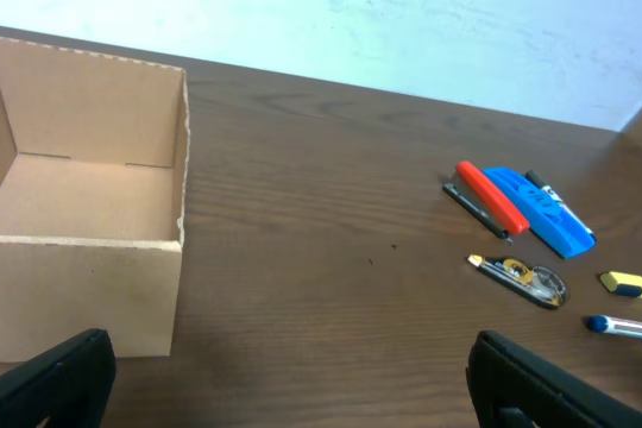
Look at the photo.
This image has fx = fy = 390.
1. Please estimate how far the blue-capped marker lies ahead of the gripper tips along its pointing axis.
7.9in.
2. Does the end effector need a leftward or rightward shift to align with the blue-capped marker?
Right.
